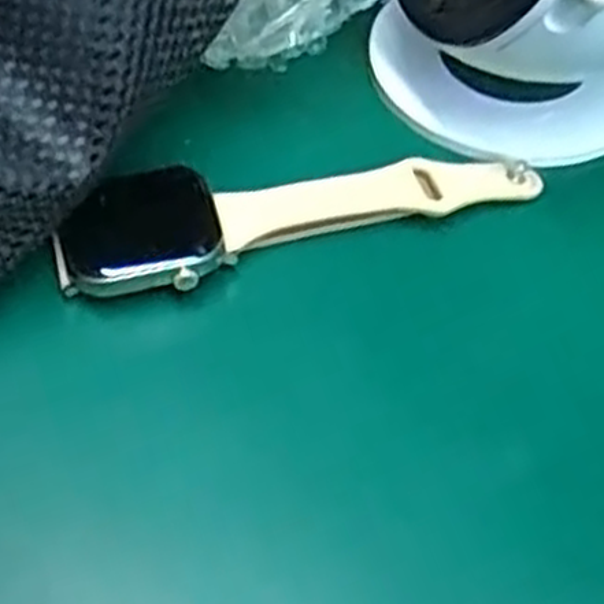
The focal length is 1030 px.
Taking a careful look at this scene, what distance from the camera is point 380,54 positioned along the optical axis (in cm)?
31.6

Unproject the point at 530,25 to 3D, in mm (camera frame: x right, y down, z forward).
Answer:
(53, -64, 243)

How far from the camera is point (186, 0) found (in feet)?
0.786

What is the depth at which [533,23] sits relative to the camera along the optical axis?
0.243m

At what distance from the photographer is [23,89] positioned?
229 mm

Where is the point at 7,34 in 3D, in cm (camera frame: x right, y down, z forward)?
(-6.6, -6.1, 22.5)

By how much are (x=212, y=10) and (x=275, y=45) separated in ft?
0.099

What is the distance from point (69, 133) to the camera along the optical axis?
23.2 cm

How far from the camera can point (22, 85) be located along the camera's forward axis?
22.9 centimetres

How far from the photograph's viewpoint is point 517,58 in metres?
0.260

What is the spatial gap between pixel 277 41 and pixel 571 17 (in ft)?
0.256

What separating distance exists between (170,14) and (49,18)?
2.9 cm

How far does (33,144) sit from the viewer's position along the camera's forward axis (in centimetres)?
23.1

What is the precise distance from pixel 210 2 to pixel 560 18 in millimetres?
82

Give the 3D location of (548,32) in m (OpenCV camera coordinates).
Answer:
(0.057, -0.063, 0.245)

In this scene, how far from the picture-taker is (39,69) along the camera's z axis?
228 mm
